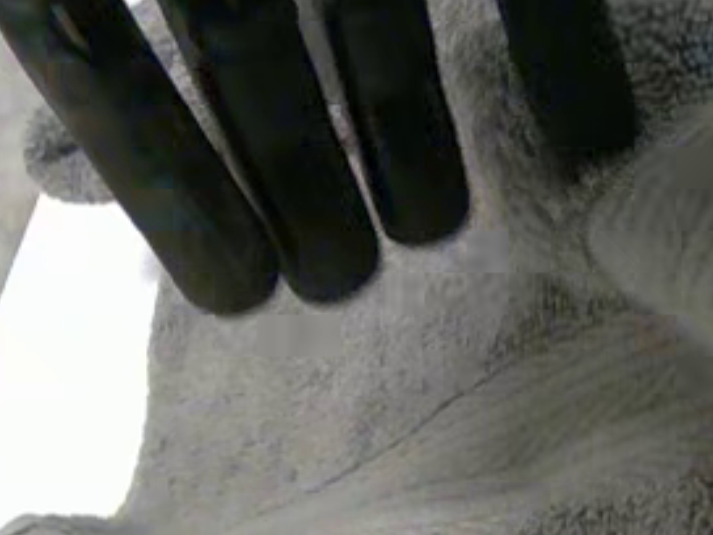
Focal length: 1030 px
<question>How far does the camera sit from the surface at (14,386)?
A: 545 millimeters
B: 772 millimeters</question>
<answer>A: 545 millimeters</answer>
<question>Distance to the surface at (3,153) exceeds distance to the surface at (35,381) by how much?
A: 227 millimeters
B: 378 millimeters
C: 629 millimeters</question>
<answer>A: 227 millimeters</answer>
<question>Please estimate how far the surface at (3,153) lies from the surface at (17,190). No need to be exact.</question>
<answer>26 millimeters</answer>
